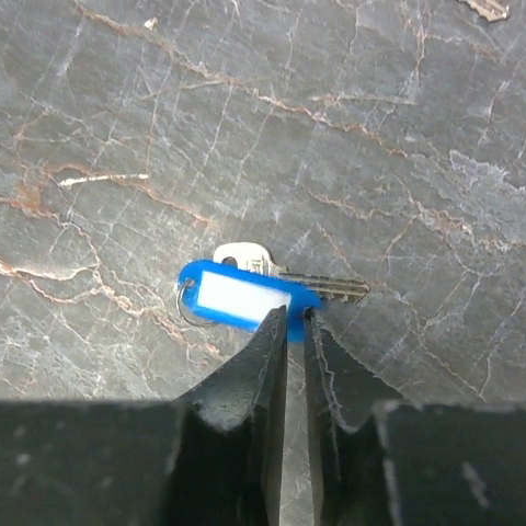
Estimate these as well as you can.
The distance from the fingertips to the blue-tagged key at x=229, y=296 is 2.2 centimeters.
